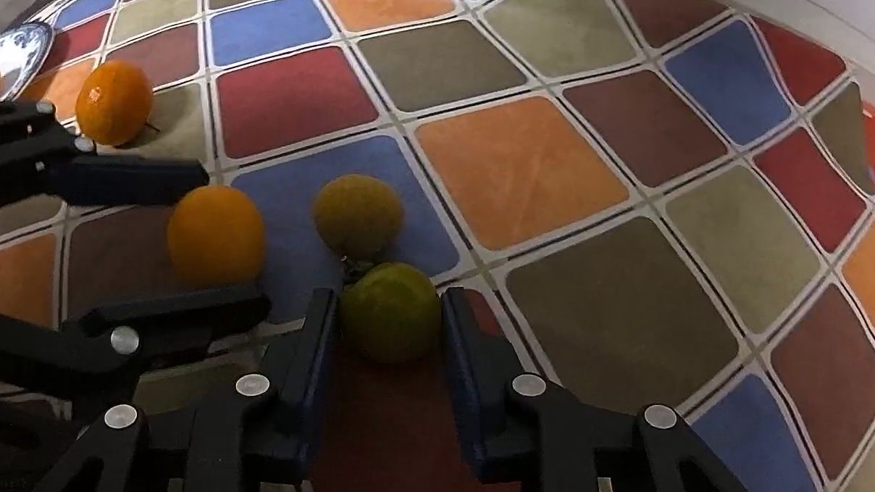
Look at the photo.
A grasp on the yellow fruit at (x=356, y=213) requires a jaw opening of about 0.027m.
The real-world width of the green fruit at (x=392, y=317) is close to 0.026m.
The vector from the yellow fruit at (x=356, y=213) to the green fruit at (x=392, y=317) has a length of 0.037m.
